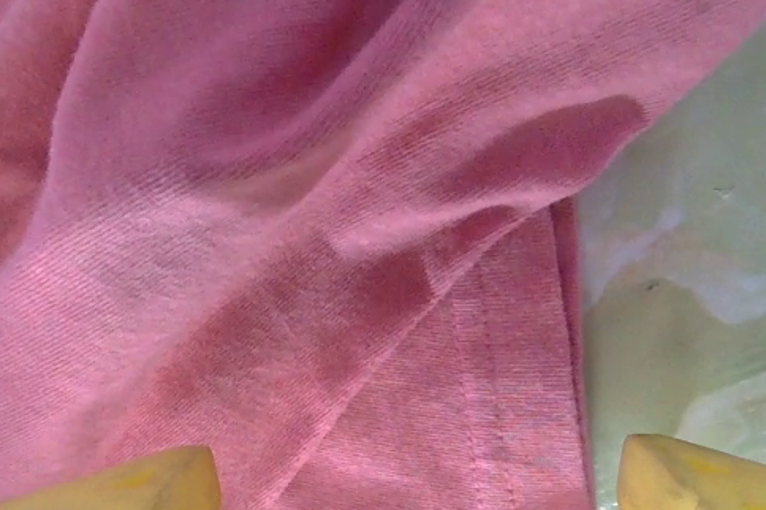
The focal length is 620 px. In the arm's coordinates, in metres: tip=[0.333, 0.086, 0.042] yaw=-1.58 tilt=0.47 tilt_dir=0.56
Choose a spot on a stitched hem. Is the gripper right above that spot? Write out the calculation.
Stitched hem: pixel (513, 450)
Spot straight below the gripper: (456, 407)
Gap right in the picture ≈ 0.011 m
Gap up in the picture ≈ -0.008 m
Picture right, in the arm's axes = (cos(yaw), sin(yaw)) = (cos(-1.58), sin(-1.58)) = (-0.009, -1.000)
Picture up, in the arm's axes = (-sin(yaw), cos(yaw)) = (1.000, -0.009)
Move = gap right × picture right + gap up × picture up = 0.011 × (-0.009, -1.000) + (-0.008) × (1.000, -0.009) = (-0.008, -0.011) m
Target = tip + move = (0.333, 0.086) + (-0.008, -0.011) = (0.325, 0.075) m
Distance to move = √((-0.008)² + (-0.011)²) = 0.014 m
Lined up (within 0.02 m)? 0.014 < 0.02, so yes
